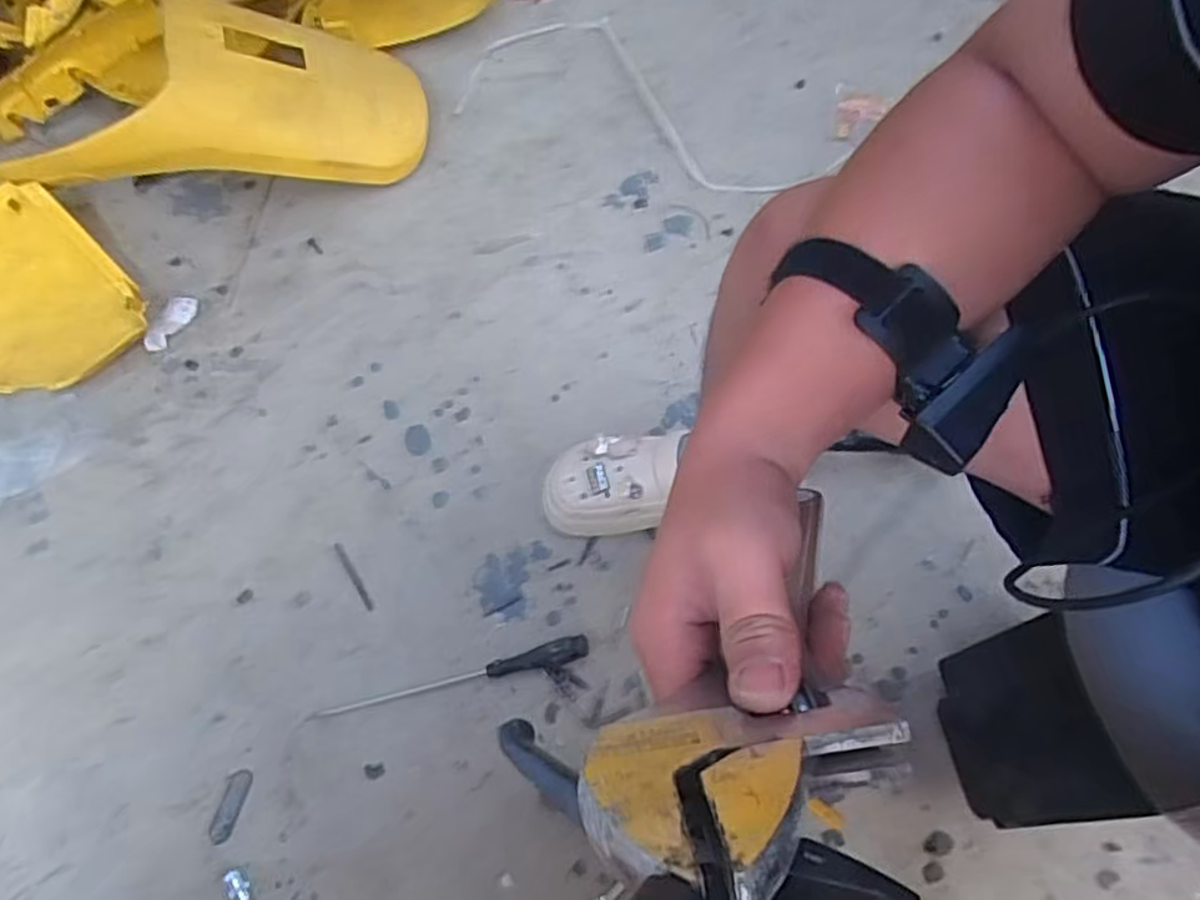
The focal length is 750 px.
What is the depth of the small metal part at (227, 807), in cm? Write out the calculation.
Opposite edges: (244, 768), (215, 845)
Physical size parallel to the image plane ~ 8.7 cm
Size in the image = sqrt((244 - 215)**2 + (845 - 768)**2) = 82 px
Distance = focal length * physical size / size in the image = 750 * 8.7 / 82 = 79.6 cm
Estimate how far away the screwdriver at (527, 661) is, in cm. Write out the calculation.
Opposite edges: (312, 715), (585, 682)
Physical size parallel to the image plane ~ 30.2 cm
Size in the image = sqrt((585 - 312)**2 + (715 - 682)**2) = 275 px
Distance = focal length * physical size / size in the image = 750 * 30.2 / 275 = 82.4 cm
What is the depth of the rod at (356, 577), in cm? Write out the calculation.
Opposite edges: (335, 542), (372, 611)
Physical size parallel to the image plane ~ 9.2 cm
Size in the image = sqrt((372 - 335)**2 + (611 - 542)**2) = 78 px
Distance = focal length * physical size / size in the image = 750 * 9.2 / 78 = 88.5 cm
